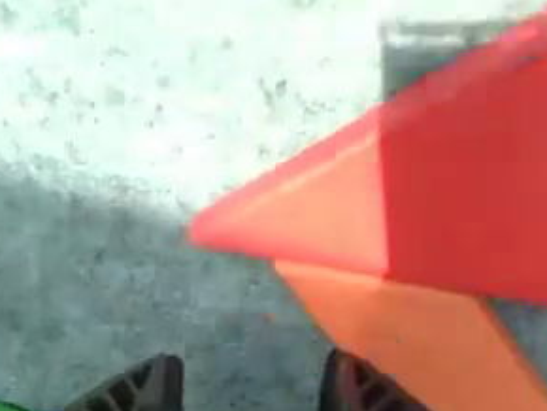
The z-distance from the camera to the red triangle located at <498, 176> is 13.5 cm.
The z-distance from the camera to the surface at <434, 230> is 14.1 cm.
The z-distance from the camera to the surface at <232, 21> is 13.3 cm.
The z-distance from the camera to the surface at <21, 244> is 15.7 cm.
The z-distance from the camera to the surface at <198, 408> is 17.7 cm.
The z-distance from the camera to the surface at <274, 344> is 16.8 cm.
